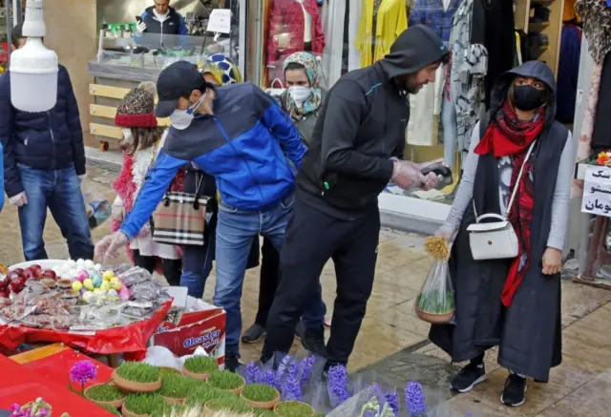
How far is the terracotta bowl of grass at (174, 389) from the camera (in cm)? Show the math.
Opposite edges: (160, 385), (194, 385)
Real size ≈ 10.7 cm
Size in pixels = 194 - 160 = 34 px
Focal length ≈ 840 px
Distance from the camera = focal length * real size / size in pixels = 840 * 10.7 / 34 = 264.4 cm
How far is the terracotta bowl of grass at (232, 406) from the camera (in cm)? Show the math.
Opposite edges: (204, 404), (254, 414)
Real size ≈ 14.6 cm
Size in pixels = sqrt((254 - 204)^2 + (414 - 404)^2) = 51 px
Distance from the camera = focal length * real size / size in pixels = 840 * 14.6 / 51 = 240.5 cm
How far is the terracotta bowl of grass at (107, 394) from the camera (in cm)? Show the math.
Opposite edges: (86, 388), (120, 407)
Real size ≈ 12.2 cm
Size in pixels = sqrt((120 - 86)^2 + (407 - 388)^2) = 39 px
Distance from the camera = focal length * real size / size in pixels = 840 * 12.2 / 39 = 262.8 cm
